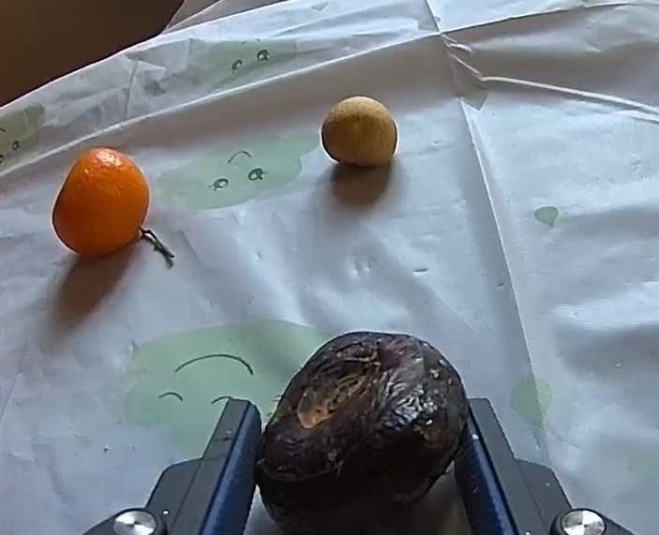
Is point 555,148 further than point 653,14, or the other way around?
point 653,14

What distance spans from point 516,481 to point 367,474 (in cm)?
2.5

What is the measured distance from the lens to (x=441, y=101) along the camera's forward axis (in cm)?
21.5

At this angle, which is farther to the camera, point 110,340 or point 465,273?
point 110,340

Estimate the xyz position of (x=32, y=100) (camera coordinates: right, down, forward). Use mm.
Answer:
(-190, -105, 322)

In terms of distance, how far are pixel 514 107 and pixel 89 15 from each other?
1135 millimetres

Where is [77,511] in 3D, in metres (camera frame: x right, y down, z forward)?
(-0.069, 0.066, 0.136)

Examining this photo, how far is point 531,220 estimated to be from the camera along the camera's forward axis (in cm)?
16.1

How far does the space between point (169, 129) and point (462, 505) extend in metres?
0.212

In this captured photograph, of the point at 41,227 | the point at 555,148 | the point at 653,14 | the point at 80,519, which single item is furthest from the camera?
the point at 41,227

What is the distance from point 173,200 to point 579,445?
17.2 centimetres

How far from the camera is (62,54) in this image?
1120 millimetres

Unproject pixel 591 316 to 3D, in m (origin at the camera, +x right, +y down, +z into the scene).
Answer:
(0.065, 0.012, 0.132)

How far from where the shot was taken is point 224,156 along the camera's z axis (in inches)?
9.27

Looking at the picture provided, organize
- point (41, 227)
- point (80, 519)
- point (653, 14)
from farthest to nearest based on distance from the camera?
1. point (41, 227)
2. point (653, 14)
3. point (80, 519)

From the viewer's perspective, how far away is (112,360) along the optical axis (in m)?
0.173

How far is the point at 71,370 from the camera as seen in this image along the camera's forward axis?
0.175 metres

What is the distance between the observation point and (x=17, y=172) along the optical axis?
28.6 cm

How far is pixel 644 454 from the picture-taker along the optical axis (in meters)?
0.104

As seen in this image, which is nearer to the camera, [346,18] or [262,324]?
[262,324]

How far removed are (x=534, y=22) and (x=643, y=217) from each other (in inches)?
4.41

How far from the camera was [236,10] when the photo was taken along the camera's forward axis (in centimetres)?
47.0

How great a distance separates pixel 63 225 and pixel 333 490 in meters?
0.154
